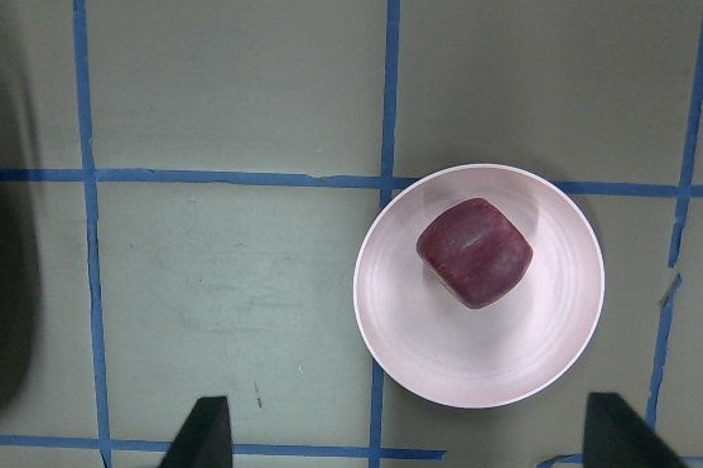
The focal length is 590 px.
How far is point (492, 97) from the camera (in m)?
0.460
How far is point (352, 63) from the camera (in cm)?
45.5
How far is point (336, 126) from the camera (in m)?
0.465
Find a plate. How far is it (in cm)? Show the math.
Pixel: (458, 356)
Edges: (354, 285), (603, 285)
Apparent span = 603 - 354 = 249 px
Real span ≈ 19.7 cm
Depth = focal length × real span / apparent span = 590 × 19.7 / 249 = 46.7 cm
